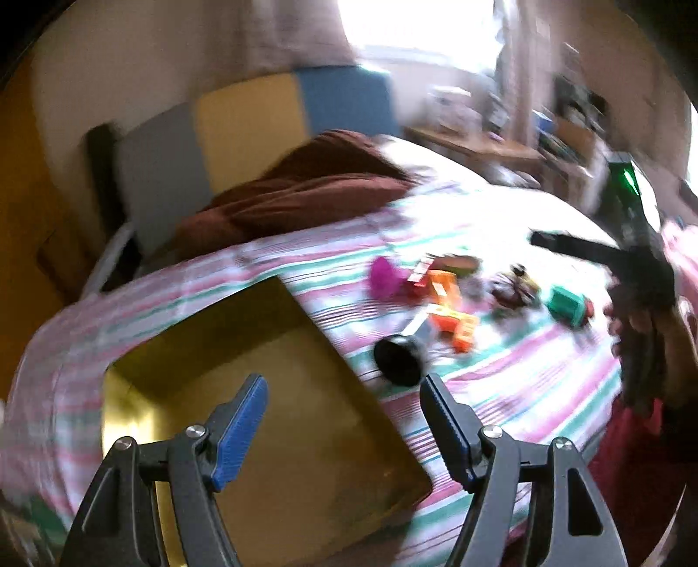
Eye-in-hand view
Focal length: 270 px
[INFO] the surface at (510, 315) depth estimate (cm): 31.4
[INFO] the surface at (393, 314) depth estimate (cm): 33.3
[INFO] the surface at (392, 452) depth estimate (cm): 21.2
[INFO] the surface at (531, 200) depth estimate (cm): 55.3
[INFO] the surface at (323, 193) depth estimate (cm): 45.8
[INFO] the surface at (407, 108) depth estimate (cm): 109.5
